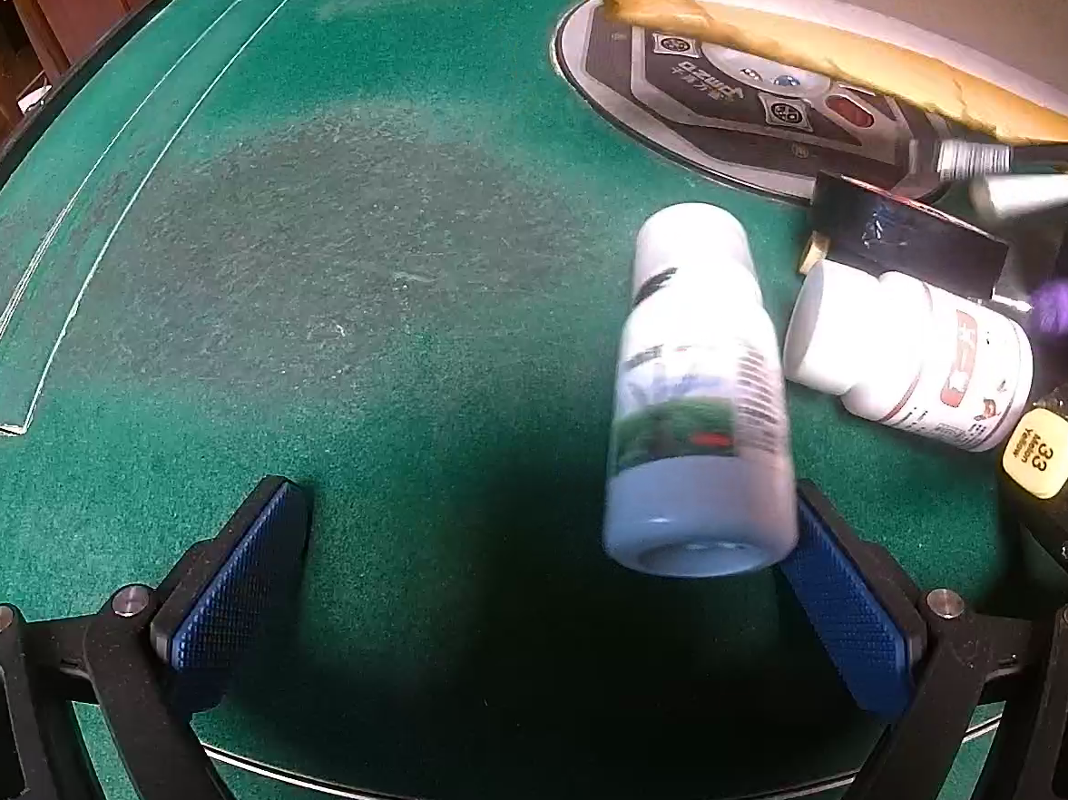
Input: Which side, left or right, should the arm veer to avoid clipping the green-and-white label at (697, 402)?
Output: left
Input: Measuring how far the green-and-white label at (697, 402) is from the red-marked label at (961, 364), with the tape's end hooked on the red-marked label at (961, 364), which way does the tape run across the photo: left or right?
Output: left
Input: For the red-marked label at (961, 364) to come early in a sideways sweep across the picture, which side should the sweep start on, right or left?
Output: right
